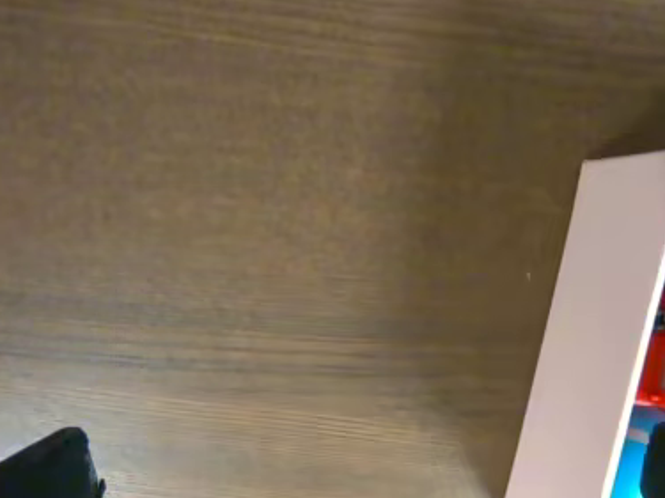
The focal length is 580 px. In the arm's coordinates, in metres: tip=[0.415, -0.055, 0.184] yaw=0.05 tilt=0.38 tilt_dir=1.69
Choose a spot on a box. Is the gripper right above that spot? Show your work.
Box: at (632, 192)
Where the gripper would land: (385, 290)
Offset right in the picture ~ 0.094 m
Offset up in the picture ~ 0.048 m
Picture right, in the arm's axes = (cos(yaw), sin(yaw)) = (cos(0.05), sin(0.05)) = (0.999, 0.050)
Picture up, in the arm's axes = (-sin(yaw), cos(yaw)) = (-0.050, 0.999)
Move = offset right * picture right + offset up * picture up = 0.094 * (0.999, 0.050) + 0.048 * (-0.050, 0.999) = (0.092, 0.053) m
Target = tip + move = (0.415, -0.055) + (0.092, 0.053) = (0.507, -0.002) m
Length of the move = sqrt(0.092**2 + 0.053**2) = 0.106 m
Lined up (within 0.02 m)? 0.106 >= 0.02, so no
